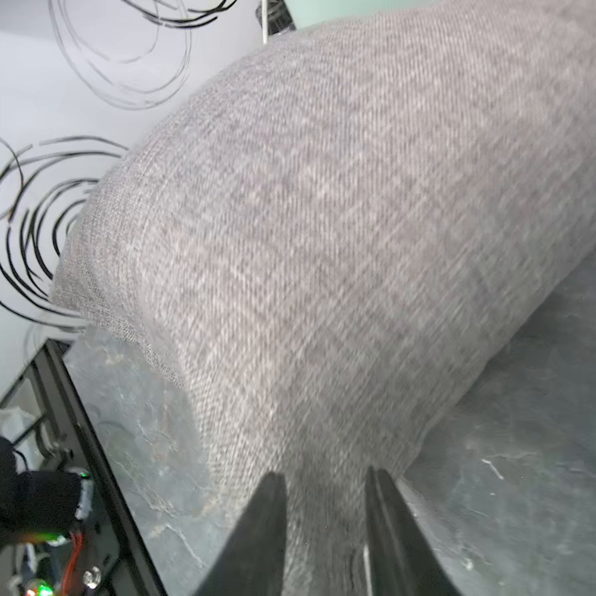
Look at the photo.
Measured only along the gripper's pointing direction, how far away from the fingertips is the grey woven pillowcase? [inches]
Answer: 2.3 inches.
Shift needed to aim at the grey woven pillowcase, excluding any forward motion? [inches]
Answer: Right 0.1 inches, up 2.1 inches.
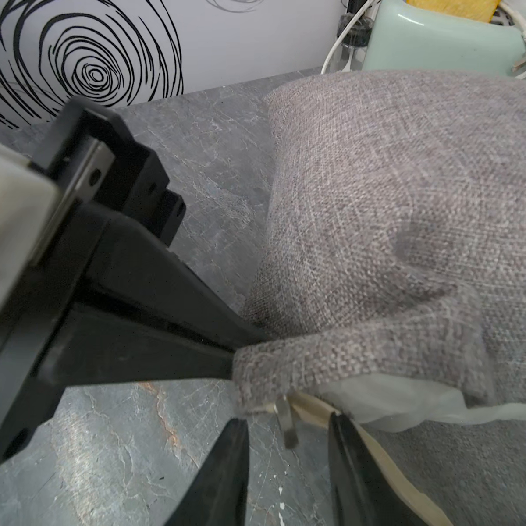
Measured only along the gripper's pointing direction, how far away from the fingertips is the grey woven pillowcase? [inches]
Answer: 1.4 inches.
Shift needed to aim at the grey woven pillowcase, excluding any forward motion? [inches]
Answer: Right 2.9 inches, up 1.7 inches.
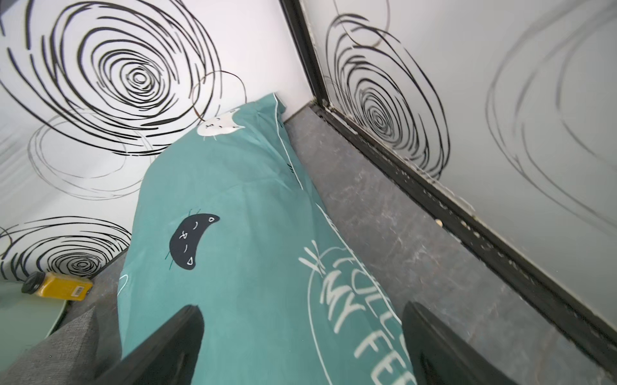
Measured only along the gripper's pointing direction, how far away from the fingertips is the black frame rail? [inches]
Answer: 4.7 inches.
